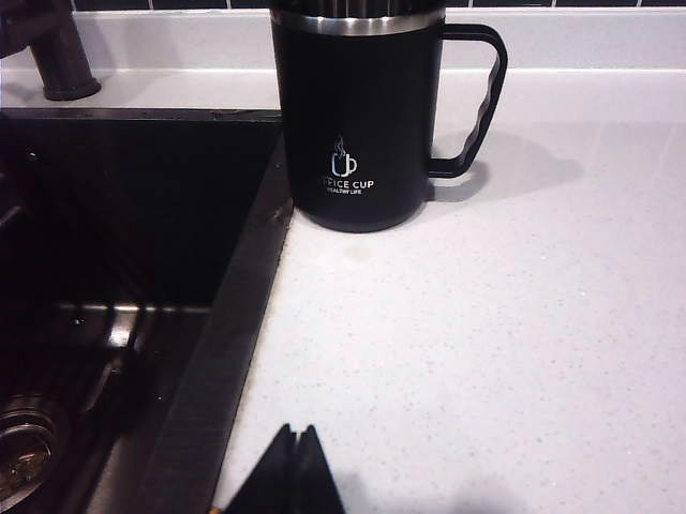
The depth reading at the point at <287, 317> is 9 inches.
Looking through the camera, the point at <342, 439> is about 7 inches away.
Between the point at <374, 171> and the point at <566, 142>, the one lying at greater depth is the point at <566, 142>.
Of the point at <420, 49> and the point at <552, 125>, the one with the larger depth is the point at <552, 125>.
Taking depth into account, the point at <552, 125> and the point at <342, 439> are 12 inches apart.
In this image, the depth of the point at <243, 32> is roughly 19 inches.
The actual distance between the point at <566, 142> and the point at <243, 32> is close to 13 inches.
